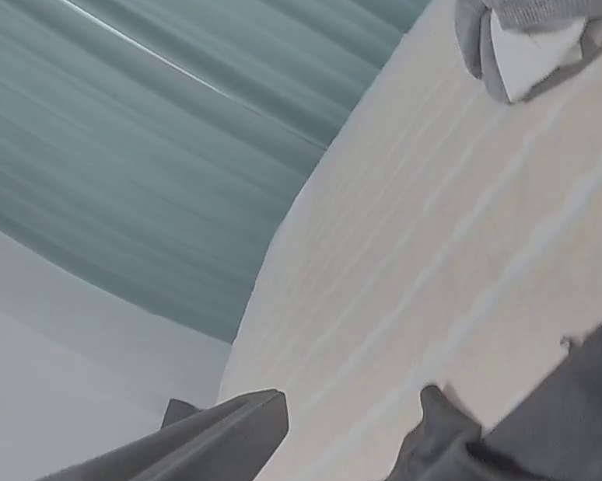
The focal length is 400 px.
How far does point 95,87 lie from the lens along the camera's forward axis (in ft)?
5.541

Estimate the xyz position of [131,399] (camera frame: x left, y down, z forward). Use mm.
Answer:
(1026, 909, 2369)

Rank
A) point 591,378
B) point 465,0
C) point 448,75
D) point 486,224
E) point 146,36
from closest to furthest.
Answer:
point 591,378
point 486,224
point 465,0
point 448,75
point 146,36

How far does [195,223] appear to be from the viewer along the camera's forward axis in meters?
2.069

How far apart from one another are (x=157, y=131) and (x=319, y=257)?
132.3 cm

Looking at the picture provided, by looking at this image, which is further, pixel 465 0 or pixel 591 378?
pixel 465 0

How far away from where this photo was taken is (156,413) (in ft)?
7.833

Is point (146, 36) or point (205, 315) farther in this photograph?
point (205, 315)

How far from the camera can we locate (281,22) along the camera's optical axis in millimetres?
1373

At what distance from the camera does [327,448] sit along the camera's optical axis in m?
0.371

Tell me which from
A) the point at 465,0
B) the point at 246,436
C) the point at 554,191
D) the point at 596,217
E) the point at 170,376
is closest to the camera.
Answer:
the point at 246,436

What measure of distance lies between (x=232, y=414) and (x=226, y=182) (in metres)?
1.841

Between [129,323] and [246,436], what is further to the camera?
[129,323]

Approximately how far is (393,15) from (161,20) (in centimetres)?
88.2

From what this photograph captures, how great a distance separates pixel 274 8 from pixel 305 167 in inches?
25.96

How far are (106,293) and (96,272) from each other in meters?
0.201

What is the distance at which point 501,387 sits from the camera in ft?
0.610

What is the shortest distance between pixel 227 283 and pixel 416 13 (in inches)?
65.83

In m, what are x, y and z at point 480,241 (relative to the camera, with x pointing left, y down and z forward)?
(-0.122, 0.002, 0.259)

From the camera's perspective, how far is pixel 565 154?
0.201 m

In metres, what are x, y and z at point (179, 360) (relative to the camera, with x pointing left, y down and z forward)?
(0.770, 0.730, 2.566)

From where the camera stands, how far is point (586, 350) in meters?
0.134

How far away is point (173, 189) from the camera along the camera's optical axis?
1.954 m
